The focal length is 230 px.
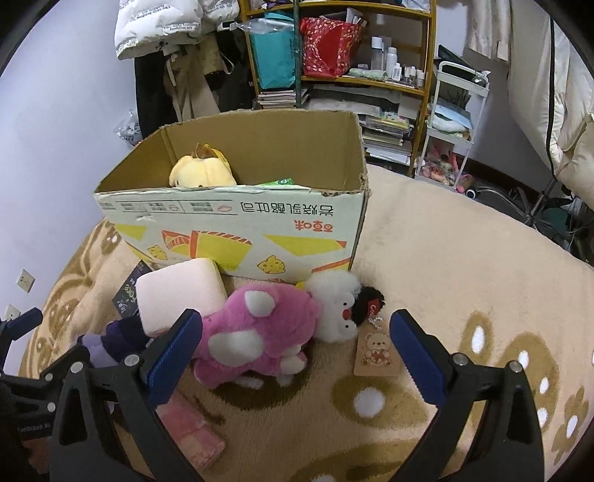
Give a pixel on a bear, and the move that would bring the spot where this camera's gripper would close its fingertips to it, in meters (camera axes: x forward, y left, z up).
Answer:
[377,350], offset (0.043, -0.068, -0.053)

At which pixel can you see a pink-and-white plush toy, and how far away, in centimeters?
[260, 334], 14.3 centimeters

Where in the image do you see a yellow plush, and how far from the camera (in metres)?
[202,169], 0.228 metres

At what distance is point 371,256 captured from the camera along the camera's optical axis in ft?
0.75

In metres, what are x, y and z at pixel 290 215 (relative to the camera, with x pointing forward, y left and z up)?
(0.138, 0.004, 0.018)

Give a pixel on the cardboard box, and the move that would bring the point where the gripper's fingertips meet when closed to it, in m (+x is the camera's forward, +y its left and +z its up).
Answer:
(238, 230), offset (0.029, 0.042, 0.047)

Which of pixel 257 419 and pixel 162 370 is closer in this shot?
pixel 162 370

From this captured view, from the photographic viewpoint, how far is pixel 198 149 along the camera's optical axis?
0.23 m

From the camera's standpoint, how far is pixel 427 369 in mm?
65

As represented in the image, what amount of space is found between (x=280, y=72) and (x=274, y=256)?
830 mm

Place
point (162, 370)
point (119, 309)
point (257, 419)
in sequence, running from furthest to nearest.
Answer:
1. point (119, 309)
2. point (257, 419)
3. point (162, 370)

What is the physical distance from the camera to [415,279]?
20.9 centimetres

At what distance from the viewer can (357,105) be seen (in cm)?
78.1

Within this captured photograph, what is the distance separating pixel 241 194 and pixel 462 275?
0.24 metres

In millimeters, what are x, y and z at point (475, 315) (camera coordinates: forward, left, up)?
(176, -185, -72)

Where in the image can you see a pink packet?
[193, 434]

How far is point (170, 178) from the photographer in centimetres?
26.2

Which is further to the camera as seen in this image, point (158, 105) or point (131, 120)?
point (131, 120)

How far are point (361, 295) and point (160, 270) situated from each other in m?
0.16

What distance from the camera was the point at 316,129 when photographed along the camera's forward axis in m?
0.23

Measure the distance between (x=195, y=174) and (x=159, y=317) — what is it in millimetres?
157

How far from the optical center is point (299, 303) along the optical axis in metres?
0.15
